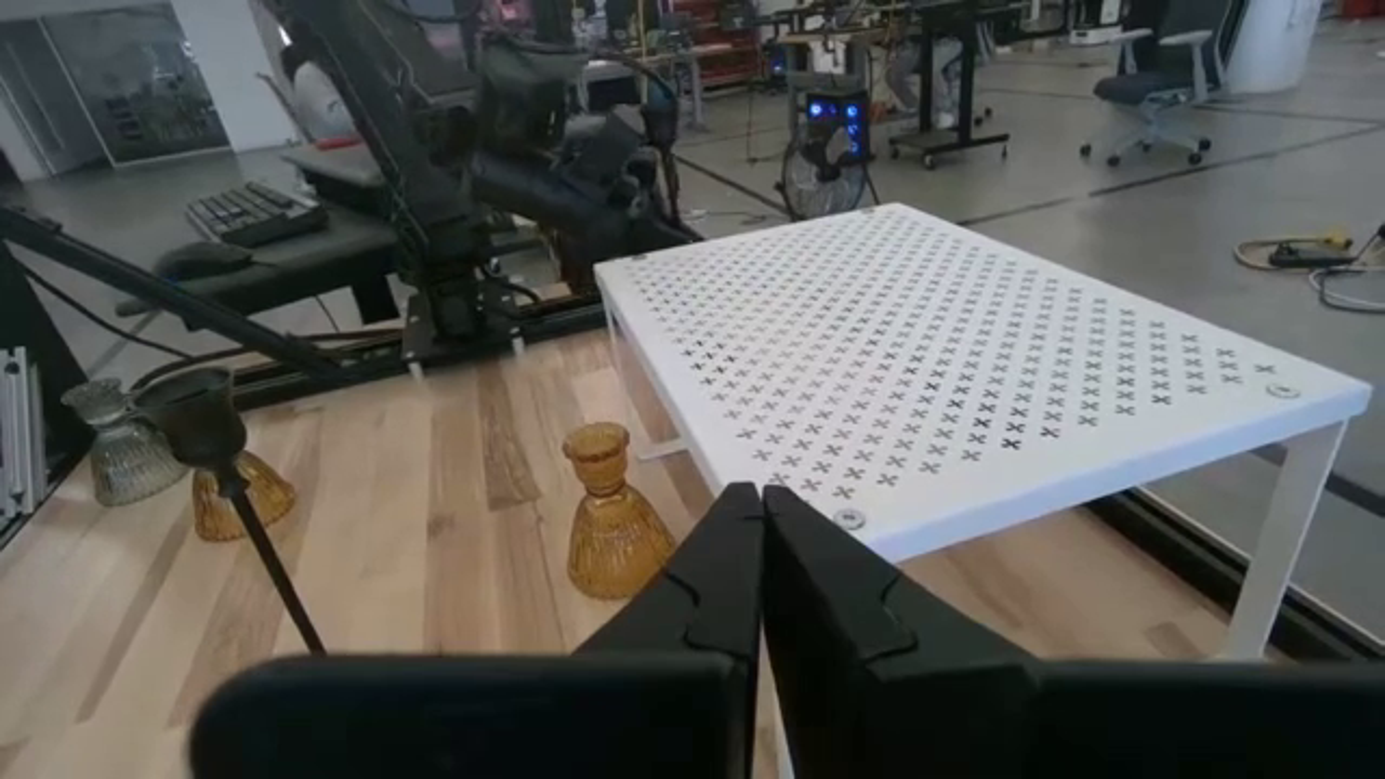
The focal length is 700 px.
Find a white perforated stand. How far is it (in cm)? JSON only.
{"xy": [897, 368], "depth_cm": 29.2}
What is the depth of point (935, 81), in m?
4.42
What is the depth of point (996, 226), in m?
3.32
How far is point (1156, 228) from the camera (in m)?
3.07
